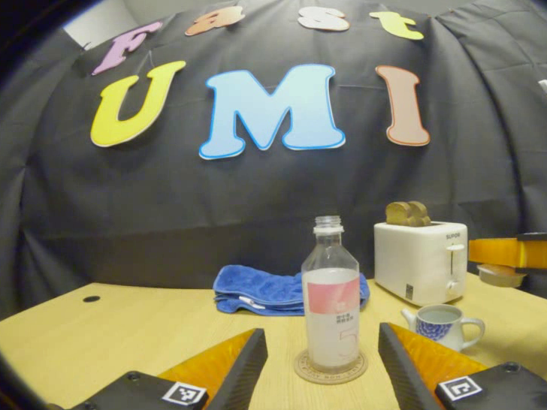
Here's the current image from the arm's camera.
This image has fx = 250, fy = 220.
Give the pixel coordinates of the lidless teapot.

(442, 324)

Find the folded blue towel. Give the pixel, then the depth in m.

(268, 291), 0.53 m

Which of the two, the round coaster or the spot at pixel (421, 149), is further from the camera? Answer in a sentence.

Measured from the camera, the farther of the round coaster and the spot at pixel (421, 149) is the spot at pixel (421, 149).

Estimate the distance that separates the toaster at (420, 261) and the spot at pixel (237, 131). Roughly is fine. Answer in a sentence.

distance from the toaster at (420, 261) to the spot at pixel (237, 131) is roughly 0.55 m

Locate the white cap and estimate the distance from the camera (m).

I don't see a white cap.

